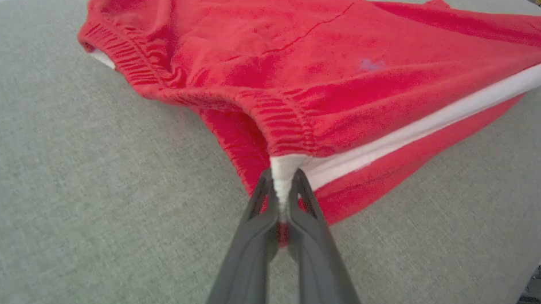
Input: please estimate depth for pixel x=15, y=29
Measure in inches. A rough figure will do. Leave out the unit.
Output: 9
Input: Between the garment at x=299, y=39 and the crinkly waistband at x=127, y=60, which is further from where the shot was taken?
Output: garment
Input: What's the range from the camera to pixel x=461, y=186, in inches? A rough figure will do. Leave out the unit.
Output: 7
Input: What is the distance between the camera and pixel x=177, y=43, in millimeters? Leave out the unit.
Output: 205
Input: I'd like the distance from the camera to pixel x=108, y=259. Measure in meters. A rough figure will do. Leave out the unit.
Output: 0.14
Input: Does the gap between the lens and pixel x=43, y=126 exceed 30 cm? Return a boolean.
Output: false
